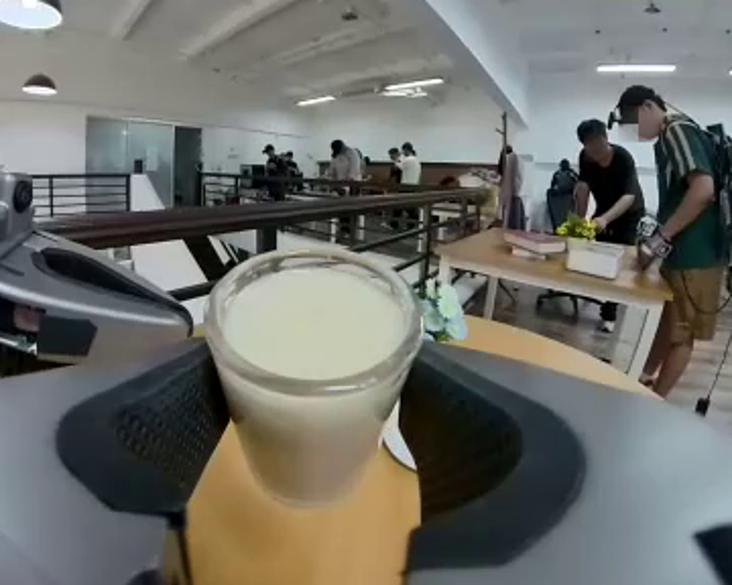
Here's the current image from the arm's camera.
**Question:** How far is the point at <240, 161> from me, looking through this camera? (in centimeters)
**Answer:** Around 570.7 cm.

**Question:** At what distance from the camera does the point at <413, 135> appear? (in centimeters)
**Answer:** Depth: 589.0 cm.

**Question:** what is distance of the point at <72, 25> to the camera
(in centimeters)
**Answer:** It's roughly 231.2 cm from the lens.

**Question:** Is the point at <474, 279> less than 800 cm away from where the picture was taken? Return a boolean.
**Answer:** True

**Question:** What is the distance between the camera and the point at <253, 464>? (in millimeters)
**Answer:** That's 106 mm.

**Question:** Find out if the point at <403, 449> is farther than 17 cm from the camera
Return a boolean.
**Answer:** True

